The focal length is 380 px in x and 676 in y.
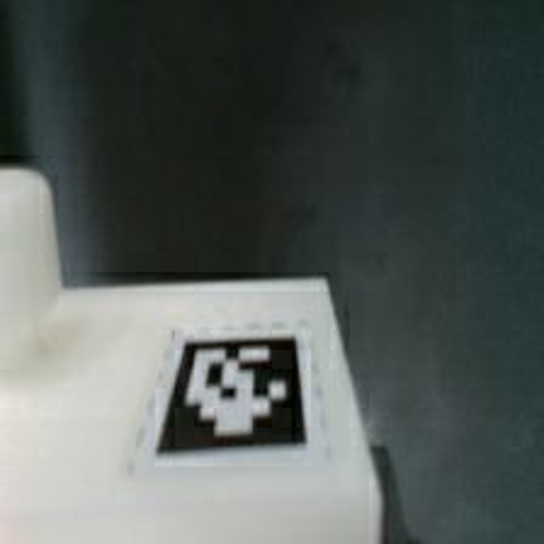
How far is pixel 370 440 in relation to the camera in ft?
0.503

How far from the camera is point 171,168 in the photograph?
0.435 ft

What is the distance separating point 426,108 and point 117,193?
0.107 metres

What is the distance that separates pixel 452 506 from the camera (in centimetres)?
15.9

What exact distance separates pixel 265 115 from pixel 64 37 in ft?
0.218

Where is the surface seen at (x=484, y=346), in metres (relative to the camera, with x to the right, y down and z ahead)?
(0.079, 0.017, 0.146)

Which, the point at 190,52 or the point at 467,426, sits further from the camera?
the point at 467,426

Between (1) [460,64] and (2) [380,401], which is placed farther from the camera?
(2) [380,401]

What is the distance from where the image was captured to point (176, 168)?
0.133m

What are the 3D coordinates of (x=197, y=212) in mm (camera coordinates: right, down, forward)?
(-28, -11, 135)

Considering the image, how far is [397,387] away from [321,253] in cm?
4.3

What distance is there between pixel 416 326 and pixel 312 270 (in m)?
0.041

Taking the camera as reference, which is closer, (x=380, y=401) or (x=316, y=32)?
(x=316, y=32)

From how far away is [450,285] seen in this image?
141 mm

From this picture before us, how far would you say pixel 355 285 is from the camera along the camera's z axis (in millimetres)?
141

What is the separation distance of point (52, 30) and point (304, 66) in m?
0.082

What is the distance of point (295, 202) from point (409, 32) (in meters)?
0.048

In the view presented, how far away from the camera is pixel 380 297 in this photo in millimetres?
142

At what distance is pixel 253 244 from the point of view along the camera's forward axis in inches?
5.42

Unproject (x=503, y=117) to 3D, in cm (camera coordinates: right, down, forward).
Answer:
(7.7, -2.9, 13.0)

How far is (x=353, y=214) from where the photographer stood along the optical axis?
0.447 ft
